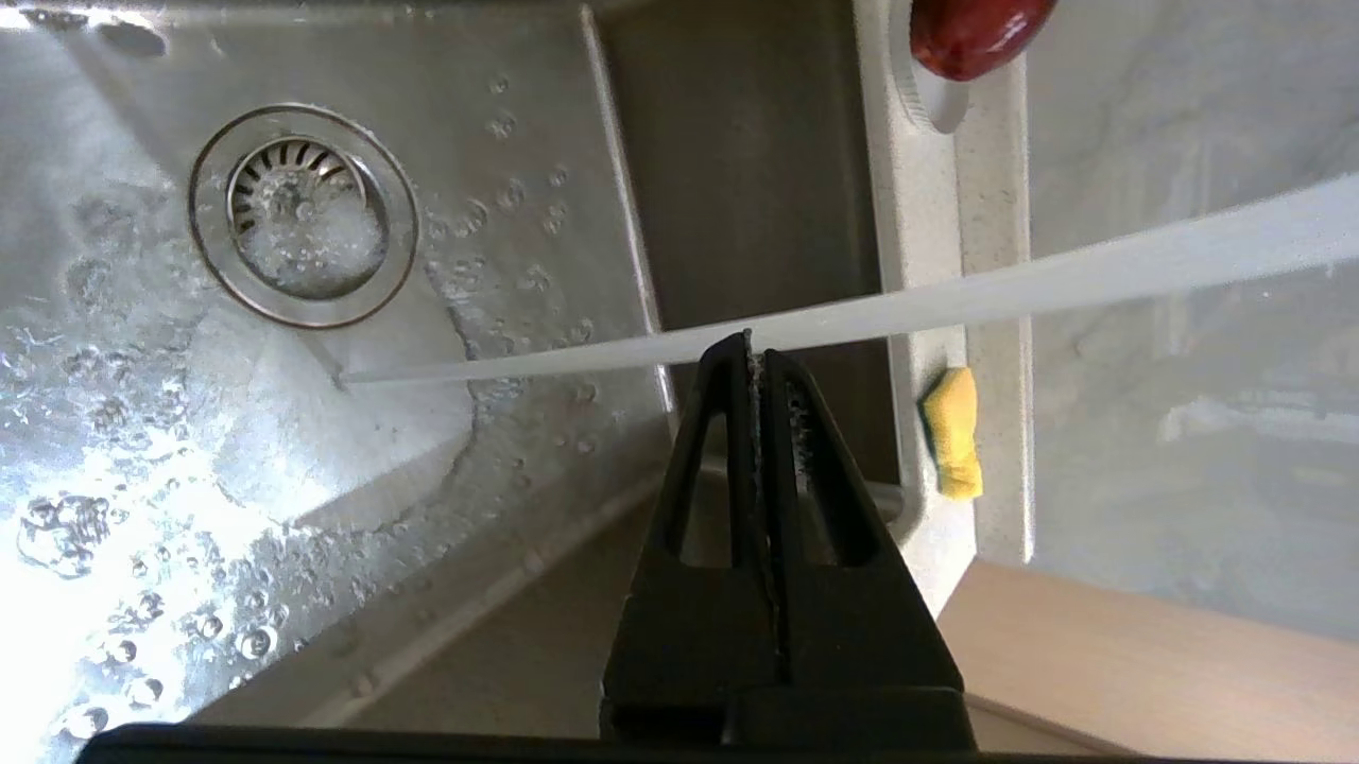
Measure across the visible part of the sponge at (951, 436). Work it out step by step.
Physical span: about 9.7 cm
Edges: (947, 370), (955, 498)
Apparent span = sqrt((955 - 947)^2 + (498 - 370)^2) = 128 px
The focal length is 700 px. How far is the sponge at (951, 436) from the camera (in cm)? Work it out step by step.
Depth = focal length * physical span / apparent span = 700 * 9.7 / 128 = 53.0 cm
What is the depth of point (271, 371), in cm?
39.6
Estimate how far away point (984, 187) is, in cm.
50.5
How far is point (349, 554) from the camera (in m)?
0.43
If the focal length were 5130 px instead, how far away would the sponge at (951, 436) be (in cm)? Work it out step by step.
Depth = focal length * physical span / apparent span = 5130 * 9.7 / 128 = 388.8 cm
